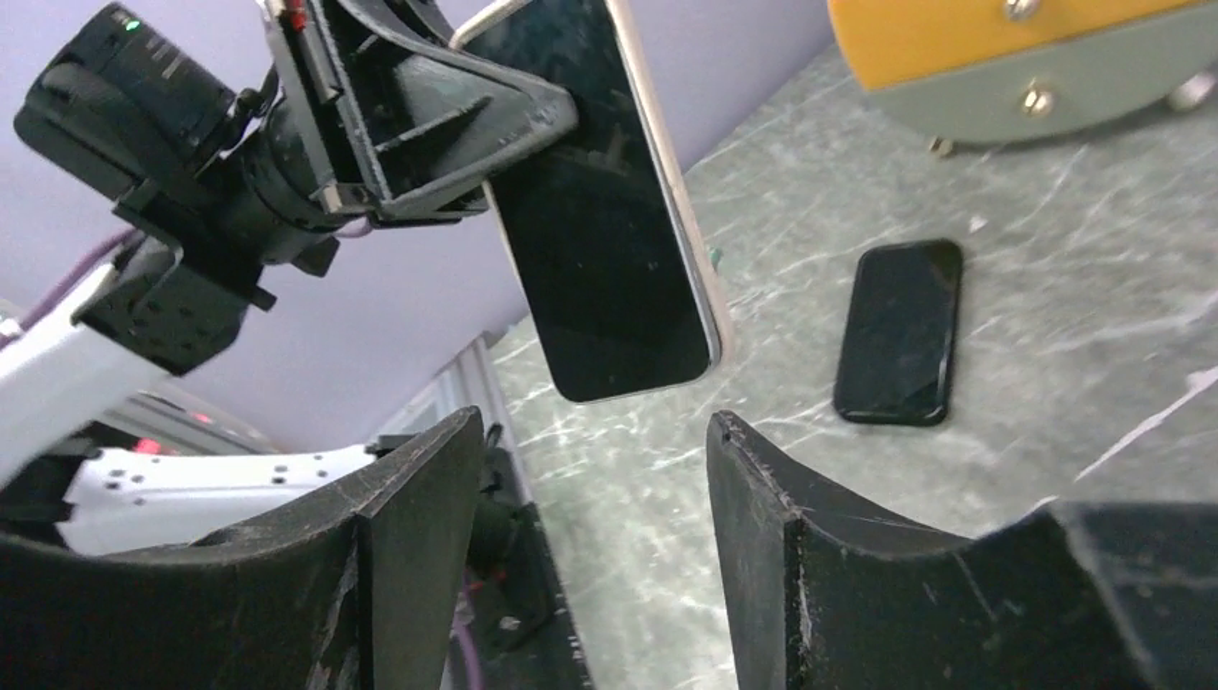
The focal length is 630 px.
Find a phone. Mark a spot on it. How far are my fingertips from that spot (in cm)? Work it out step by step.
Where the fingertips would meet: at (596, 420), depth: about 14.9 cm
Phone: at (898, 344), depth: about 44.1 cm
Ahead = object depth - fingertip depth = 44.1 - 14.9 = 29.2 cm
Right of the fingertips: about 20.3 cm
Down from the fingertips: about -1.7 cm
Straight-line distance = sqrt(ahead^2 + right^2 + down^2) = sqrt(29.2^2 + 20.3^2 + (-1.7)^2) = 35.6 cm
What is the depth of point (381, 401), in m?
0.805
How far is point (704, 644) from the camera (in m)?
0.419
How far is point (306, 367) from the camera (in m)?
0.742
